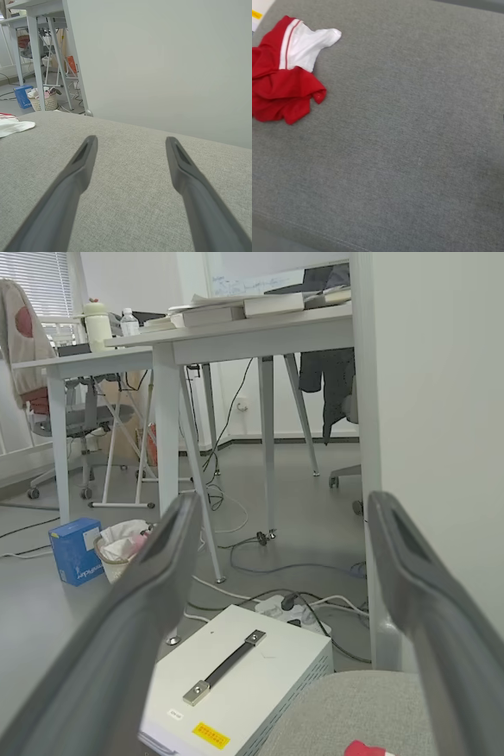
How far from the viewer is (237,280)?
2.697 m

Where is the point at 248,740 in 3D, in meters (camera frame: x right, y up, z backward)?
(-0.006, -0.348, -0.635)

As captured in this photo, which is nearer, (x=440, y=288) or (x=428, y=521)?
(x=440, y=288)

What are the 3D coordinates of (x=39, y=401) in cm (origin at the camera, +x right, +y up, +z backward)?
(-112.5, 54.3, -221.1)

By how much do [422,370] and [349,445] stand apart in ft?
7.754

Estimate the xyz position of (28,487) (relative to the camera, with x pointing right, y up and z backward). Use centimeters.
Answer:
(-141.3, 10.9, -267.5)

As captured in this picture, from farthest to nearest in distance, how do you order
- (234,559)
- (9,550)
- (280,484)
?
(280,484) > (9,550) > (234,559)

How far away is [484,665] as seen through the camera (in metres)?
0.061

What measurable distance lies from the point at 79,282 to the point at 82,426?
1259 millimetres

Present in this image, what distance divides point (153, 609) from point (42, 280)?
3.322 meters

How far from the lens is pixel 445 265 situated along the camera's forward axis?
1.553 feet

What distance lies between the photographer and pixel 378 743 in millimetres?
372

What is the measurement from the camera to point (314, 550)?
4.965 ft

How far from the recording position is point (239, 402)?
312.9 centimetres

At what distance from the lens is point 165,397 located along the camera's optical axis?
94.0 cm

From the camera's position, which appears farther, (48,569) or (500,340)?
(48,569)

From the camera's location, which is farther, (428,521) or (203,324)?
(203,324)

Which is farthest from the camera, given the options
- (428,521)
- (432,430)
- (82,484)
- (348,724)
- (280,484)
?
(82,484)

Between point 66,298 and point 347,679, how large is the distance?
127.35 inches

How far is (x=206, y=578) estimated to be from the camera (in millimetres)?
1407

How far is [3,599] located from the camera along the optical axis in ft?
4.784

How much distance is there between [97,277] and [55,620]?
8.129ft

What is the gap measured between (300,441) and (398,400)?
2521mm
